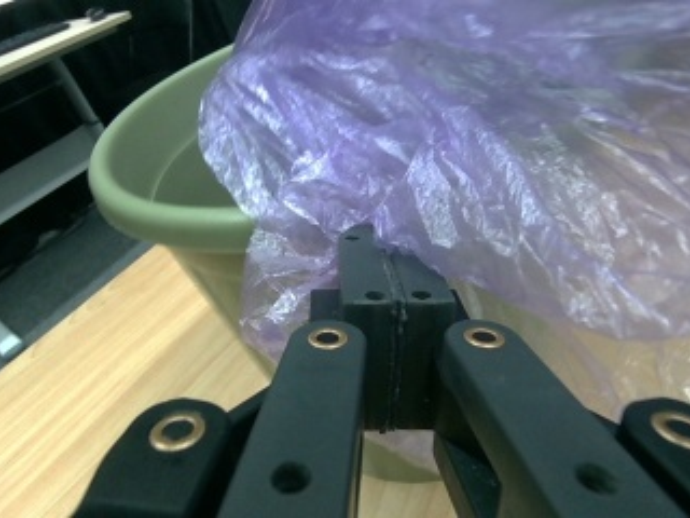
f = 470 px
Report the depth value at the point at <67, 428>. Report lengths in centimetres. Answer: 34.1 cm, roughly.
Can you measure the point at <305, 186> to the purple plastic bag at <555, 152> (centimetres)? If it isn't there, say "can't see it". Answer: My estimate is 6.0 cm.
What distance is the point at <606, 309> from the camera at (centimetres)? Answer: Close to 9.8 cm.
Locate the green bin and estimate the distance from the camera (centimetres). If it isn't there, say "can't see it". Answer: <164, 210>, 13.9 cm
